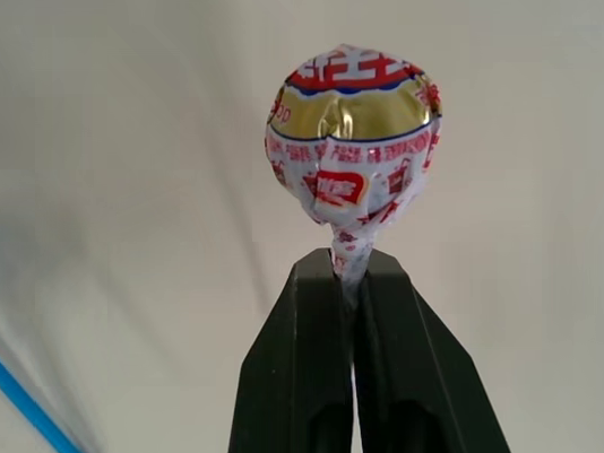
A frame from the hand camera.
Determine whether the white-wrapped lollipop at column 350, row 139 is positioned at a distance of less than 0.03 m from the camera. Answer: no
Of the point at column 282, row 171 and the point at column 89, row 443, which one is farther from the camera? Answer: The point at column 89, row 443 is farther.
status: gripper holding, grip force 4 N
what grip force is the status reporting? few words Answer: 4 N
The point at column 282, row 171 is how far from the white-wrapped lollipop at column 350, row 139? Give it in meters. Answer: Best guess: 0.013 m.
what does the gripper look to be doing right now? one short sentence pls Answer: It is holding a wrapped lollipop by its stick end above a pale surface.
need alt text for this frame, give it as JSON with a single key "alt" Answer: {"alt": "Black gripper jaws holding a wrapped lollipop with a red, gold and white wrapper over a pale surface"}
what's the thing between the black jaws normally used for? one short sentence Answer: It's a candy on a stick, meant to be unwrapped and eaten as a sweet.
